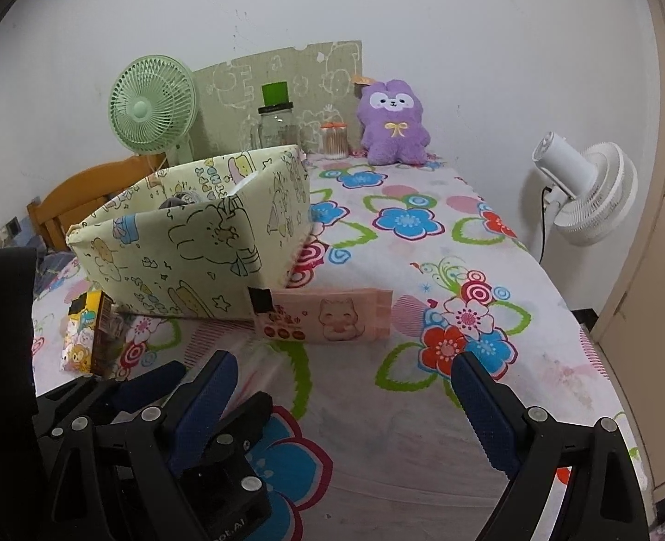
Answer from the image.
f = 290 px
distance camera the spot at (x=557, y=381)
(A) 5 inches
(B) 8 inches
A
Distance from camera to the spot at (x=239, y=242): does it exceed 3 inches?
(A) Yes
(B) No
A
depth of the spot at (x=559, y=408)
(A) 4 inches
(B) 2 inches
A
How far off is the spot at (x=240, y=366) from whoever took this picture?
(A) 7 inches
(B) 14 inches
A
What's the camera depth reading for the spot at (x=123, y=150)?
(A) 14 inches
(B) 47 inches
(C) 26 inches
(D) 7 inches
C
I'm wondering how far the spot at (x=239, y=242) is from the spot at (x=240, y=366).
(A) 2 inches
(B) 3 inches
B
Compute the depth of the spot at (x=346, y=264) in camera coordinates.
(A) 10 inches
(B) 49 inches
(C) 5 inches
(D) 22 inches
A
